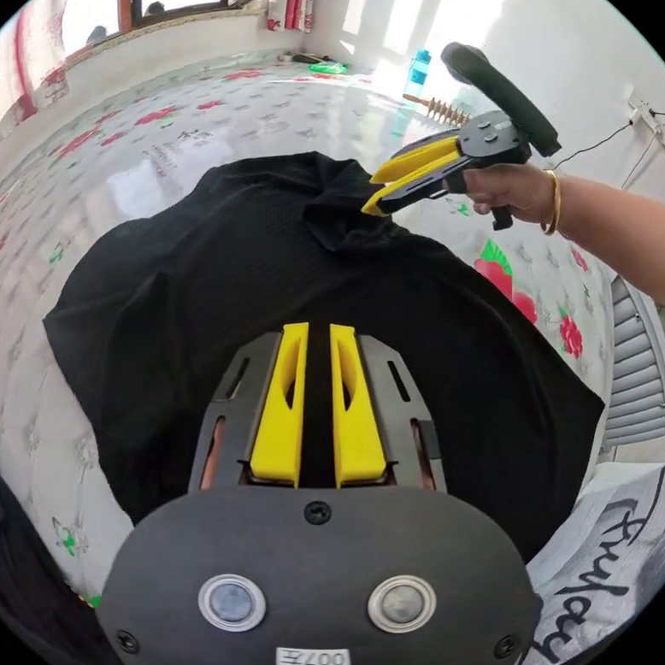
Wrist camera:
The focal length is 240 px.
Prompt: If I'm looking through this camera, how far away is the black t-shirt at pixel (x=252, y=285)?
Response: ~26.6 cm

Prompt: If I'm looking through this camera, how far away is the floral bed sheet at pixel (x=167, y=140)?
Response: ~39.7 cm

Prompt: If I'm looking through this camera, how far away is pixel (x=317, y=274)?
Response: ~28.6 cm

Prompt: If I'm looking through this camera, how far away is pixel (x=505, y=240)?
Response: ~39.3 cm

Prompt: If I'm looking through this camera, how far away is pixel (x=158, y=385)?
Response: ~20.2 cm

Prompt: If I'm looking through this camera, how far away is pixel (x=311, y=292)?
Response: ~27.5 cm

